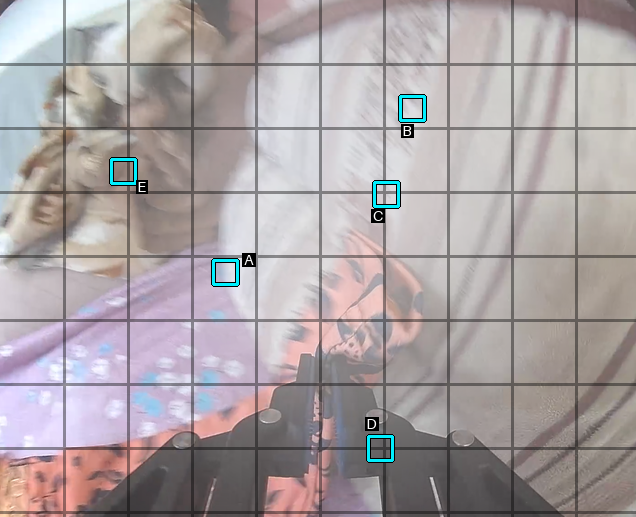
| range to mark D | 6 centimeters |
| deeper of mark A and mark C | mark A |
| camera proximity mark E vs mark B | mark B |
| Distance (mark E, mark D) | 41 centimeters |
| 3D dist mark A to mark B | 34 centimeters |
